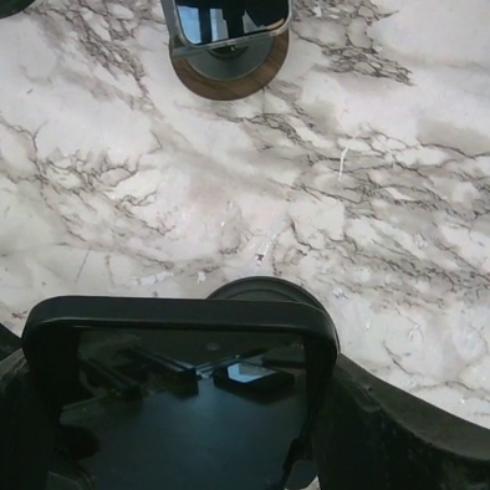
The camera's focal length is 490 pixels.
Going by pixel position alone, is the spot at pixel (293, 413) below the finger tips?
yes
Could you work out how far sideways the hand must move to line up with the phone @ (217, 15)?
18 mm right
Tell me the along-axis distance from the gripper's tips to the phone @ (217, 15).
about 247 mm
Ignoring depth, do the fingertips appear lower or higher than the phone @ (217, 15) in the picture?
lower
